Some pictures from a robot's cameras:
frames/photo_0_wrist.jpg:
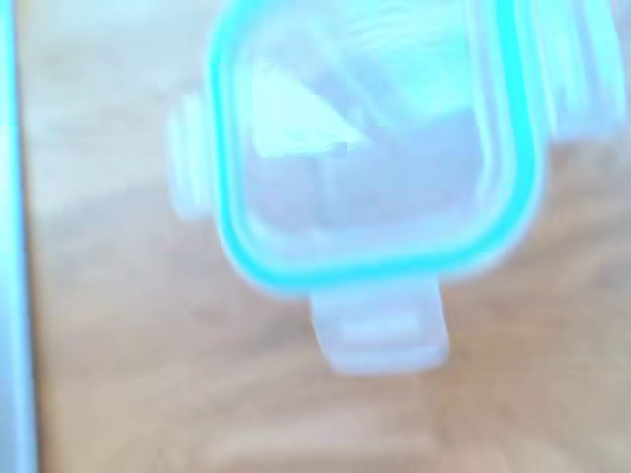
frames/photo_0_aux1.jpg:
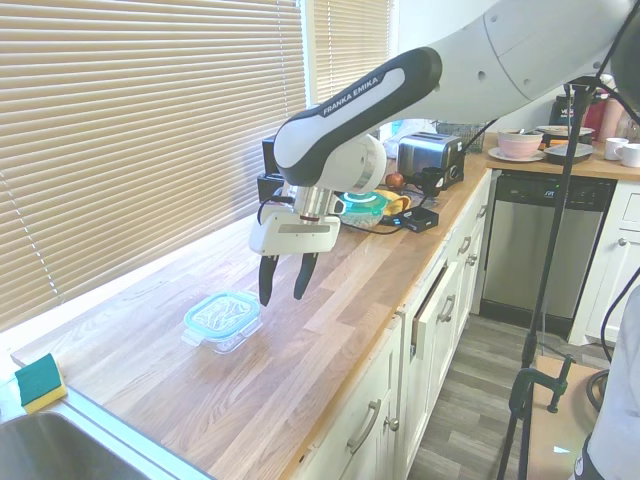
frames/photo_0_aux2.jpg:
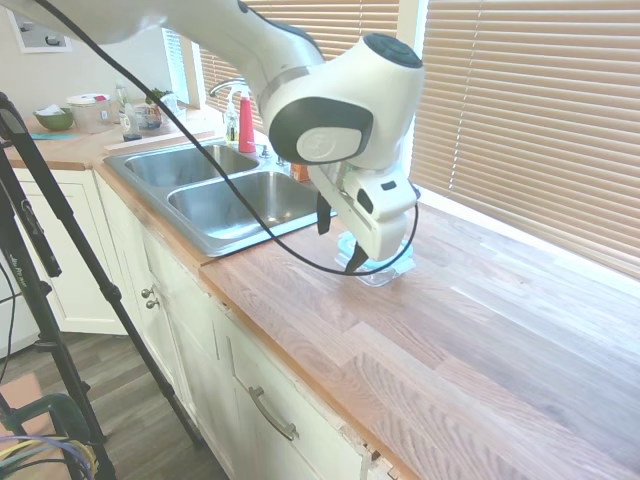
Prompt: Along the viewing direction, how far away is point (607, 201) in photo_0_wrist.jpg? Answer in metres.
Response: 0.245 m

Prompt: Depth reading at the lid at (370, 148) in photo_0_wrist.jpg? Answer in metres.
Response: 0.287 m

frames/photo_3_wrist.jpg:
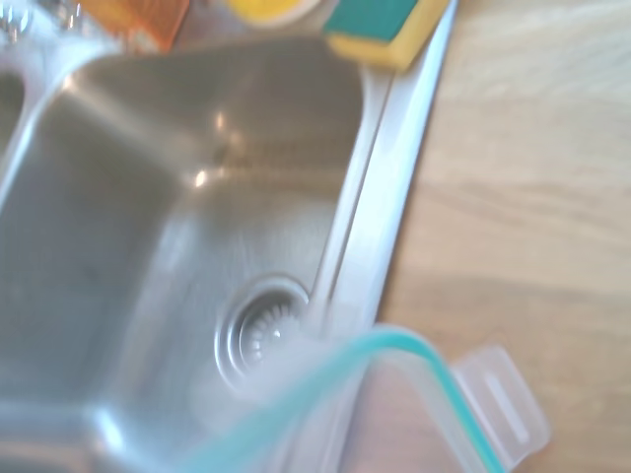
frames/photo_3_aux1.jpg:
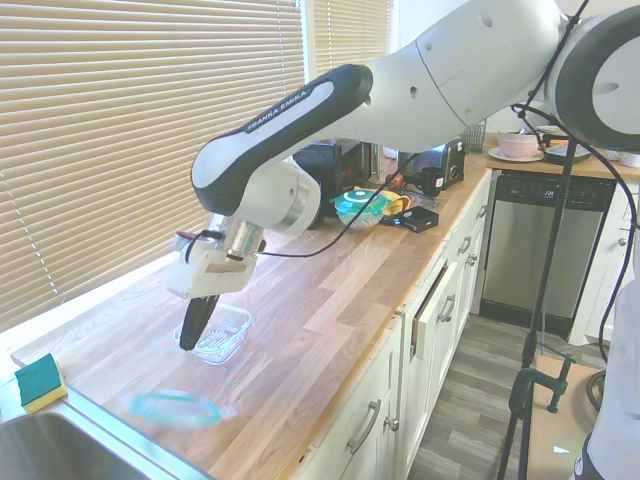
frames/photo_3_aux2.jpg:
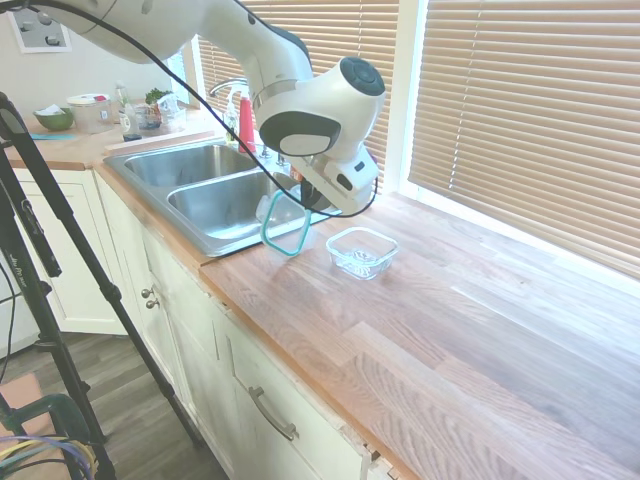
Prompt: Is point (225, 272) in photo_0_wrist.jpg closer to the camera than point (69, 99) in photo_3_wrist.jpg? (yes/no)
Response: yes

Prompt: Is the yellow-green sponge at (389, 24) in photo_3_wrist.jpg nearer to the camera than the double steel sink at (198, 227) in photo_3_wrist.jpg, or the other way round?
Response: the yellow-green sponge

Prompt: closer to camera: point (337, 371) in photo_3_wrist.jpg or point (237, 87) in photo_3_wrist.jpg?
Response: point (337, 371) in photo_3_wrist.jpg

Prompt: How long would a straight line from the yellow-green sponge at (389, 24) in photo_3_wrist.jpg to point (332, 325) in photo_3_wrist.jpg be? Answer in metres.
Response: 0.170 m

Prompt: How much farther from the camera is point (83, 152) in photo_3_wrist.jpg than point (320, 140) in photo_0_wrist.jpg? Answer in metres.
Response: 0.266 m

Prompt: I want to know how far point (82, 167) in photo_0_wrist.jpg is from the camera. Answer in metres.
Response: 0.367 m

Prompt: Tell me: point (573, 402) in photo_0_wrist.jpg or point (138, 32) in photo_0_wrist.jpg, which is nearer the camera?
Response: point (573, 402) in photo_0_wrist.jpg

